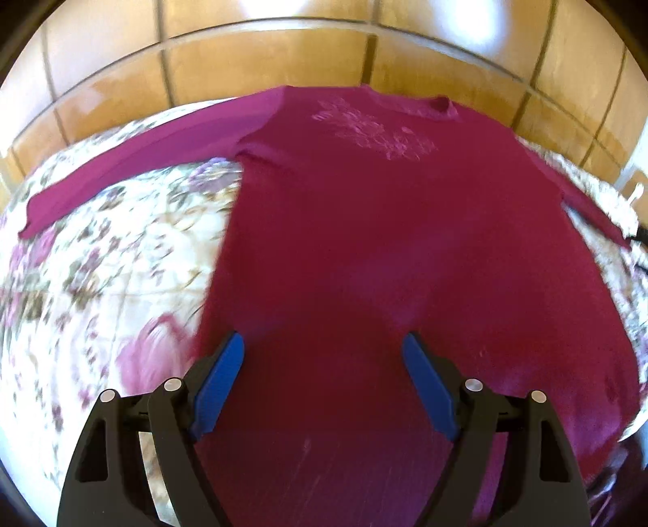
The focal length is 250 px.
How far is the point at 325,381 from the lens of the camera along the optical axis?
10.7 cm

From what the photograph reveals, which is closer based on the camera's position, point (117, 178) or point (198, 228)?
point (198, 228)

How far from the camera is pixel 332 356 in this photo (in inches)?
4.50

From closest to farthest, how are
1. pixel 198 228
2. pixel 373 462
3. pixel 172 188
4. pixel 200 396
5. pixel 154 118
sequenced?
pixel 200 396 → pixel 373 462 → pixel 198 228 → pixel 172 188 → pixel 154 118

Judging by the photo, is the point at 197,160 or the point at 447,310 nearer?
the point at 447,310

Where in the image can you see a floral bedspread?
[101,264]

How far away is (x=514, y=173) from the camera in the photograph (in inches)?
8.26

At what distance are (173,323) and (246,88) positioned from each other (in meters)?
0.454

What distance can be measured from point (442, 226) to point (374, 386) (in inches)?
4.66

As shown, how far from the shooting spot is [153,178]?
197mm

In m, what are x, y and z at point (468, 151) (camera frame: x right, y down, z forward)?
(0.162, -0.133, 0.220)

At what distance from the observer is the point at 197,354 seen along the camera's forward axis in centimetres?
10.9

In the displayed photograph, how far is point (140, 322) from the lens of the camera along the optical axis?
0.385ft

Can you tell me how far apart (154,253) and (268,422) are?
13.5cm

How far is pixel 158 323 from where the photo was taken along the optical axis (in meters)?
0.118

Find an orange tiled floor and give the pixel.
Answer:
[283, 53]

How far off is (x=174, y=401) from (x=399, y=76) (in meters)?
0.534

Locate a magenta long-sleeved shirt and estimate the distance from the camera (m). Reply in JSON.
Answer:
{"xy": [385, 226], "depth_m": 0.158}

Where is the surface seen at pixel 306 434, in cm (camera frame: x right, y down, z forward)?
(-0.8, 7.3, 9.4)

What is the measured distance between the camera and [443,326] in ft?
0.404
